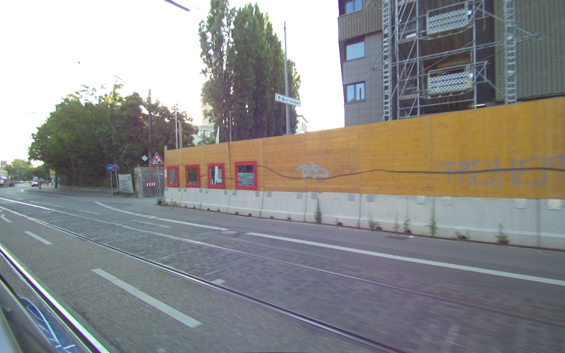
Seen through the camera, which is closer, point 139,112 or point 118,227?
point 118,227

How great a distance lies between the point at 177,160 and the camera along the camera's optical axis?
15575mm

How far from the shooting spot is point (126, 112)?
91.3ft

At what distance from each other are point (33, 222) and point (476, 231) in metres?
14.7

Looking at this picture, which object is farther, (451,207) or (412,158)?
(412,158)

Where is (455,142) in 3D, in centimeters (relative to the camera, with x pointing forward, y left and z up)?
(699, -423, 77)

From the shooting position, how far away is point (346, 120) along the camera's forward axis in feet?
70.0

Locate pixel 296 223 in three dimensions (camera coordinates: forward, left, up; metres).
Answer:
(10.04, -0.63, -1.58)

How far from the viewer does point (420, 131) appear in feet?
24.7

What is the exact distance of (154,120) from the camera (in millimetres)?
27392

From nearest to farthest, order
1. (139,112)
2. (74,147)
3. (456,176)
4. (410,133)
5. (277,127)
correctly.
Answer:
(456,176) < (410,133) < (139,112) < (74,147) < (277,127)

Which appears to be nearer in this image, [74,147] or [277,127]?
[74,147]

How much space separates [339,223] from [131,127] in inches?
1001

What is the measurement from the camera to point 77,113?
108ft

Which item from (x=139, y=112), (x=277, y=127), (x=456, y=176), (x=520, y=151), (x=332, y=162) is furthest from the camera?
(x=277, y=127)

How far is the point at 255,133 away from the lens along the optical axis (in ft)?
158

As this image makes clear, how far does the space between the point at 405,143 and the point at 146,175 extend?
2325 centimetres

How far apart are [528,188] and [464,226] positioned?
1471 millimetres

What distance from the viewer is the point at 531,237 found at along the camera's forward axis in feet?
20.1

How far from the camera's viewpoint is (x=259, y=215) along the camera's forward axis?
11.2 metres

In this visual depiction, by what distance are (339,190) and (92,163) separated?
122 ft

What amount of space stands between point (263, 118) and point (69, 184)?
38.5 metres

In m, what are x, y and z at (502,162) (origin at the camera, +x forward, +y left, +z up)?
(6.47, -4.95, 0.27)
